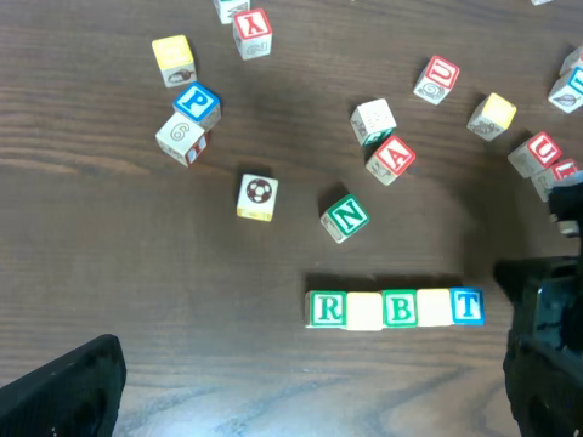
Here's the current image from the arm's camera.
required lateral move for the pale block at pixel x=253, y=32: Left
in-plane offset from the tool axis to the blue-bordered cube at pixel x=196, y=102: 99 millimetres left, 13 millimetres up
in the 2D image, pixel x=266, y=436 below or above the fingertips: Below
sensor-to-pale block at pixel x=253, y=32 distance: 366 millimetres
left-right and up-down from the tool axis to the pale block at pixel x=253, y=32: 54 millimetres left, 67 millimetres up
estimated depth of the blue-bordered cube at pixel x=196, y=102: 340 millimetres
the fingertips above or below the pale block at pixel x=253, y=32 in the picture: Below
